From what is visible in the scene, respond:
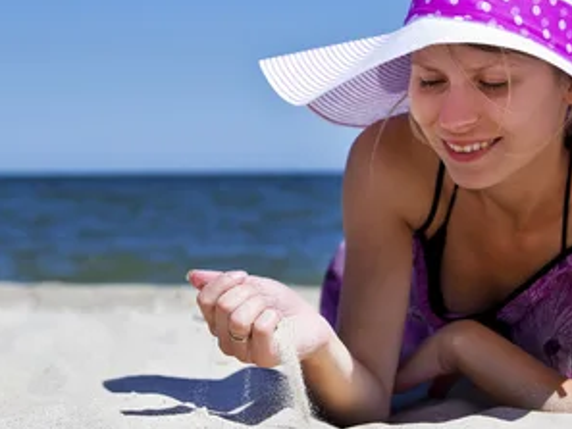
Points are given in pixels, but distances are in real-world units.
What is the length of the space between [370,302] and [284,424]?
0.48m

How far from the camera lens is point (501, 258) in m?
3.02

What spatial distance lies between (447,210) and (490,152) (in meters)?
0.55

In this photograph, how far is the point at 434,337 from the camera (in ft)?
9.82

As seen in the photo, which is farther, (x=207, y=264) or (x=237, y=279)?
(x=207, y=264)

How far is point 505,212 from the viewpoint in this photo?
2.94m

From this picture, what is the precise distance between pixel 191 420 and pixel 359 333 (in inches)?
24.2

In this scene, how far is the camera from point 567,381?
2795 millimetres

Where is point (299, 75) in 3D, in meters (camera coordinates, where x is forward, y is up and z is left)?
(2.74, 0.36, -0.04)

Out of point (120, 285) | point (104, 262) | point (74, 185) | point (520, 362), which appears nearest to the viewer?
point (520, 362)

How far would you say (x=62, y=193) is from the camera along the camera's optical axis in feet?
112

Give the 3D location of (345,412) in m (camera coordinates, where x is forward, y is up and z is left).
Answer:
(2.76, -0.51, -0.15)

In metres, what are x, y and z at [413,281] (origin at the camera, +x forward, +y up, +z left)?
(3.37, -0.21, -0.40)

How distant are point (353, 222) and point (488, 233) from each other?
0.39m

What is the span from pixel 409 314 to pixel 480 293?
374 millimetres

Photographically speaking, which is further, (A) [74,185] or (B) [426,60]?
(A) [74,185]

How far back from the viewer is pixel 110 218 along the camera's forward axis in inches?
790

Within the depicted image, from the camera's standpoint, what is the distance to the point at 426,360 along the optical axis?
3.00 m

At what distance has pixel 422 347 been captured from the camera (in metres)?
3.03

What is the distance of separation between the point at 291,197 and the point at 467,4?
2732cm

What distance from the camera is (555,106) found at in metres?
2.51

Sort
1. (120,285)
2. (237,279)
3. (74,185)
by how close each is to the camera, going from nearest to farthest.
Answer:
(237,279) < (120,285) < (74,185)
